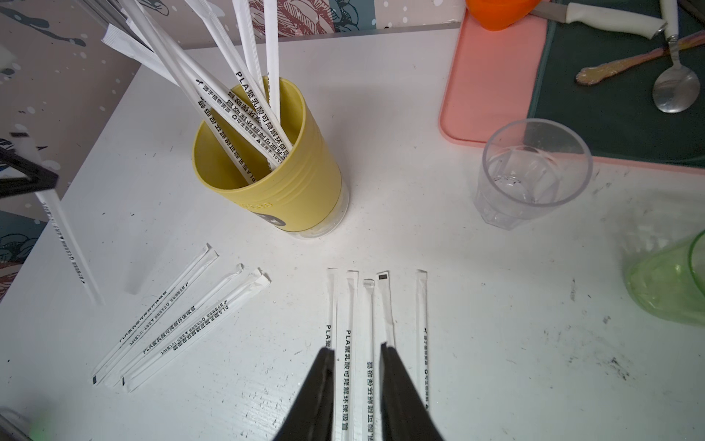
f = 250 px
remaining stroke from fingertips to the dozen straws near (252, 98) (centimeters): 20
the dozen straws near (252, 98) lateral position vs fingertips (centimeters; use signs: + is right): -10
